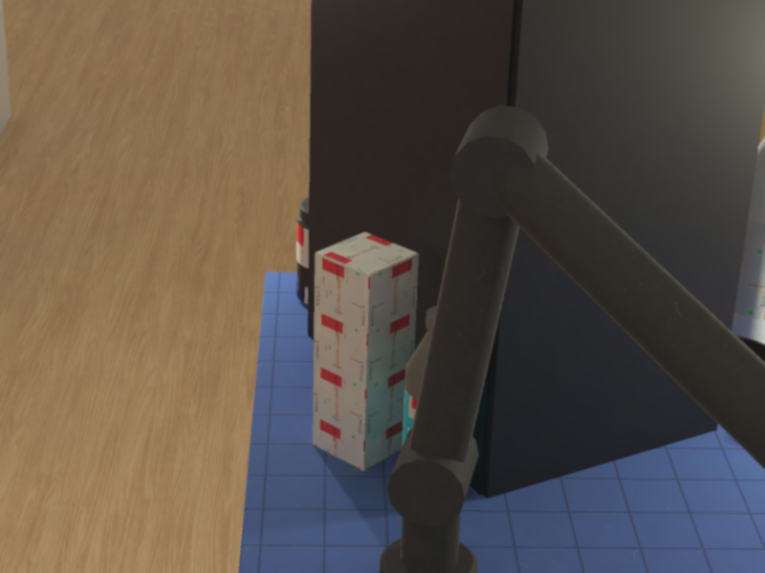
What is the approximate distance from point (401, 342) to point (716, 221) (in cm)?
30.8

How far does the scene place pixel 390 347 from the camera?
1.400 m

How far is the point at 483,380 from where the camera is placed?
1.168 metres

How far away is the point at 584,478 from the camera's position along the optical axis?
1.432 meters

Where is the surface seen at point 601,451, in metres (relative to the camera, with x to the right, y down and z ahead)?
(0.207, 0.155, 1.448)

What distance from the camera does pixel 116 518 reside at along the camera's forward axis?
8.046 feet

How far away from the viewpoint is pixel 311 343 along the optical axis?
1.656 metres

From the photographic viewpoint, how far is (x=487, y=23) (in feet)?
4.066

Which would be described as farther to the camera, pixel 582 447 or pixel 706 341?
pixel 582 447

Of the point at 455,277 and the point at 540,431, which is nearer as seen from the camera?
the point at 455,277

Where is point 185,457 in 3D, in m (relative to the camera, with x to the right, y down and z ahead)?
(-0.335, 0.292, 2.618)

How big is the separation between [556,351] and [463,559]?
0.217 metres

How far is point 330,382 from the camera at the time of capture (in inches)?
56.05

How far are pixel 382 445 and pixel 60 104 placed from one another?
297.5 centimetres

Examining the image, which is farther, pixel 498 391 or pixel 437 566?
pixel 498 391

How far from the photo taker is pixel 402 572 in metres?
1.235

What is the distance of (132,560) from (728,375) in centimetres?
157.8
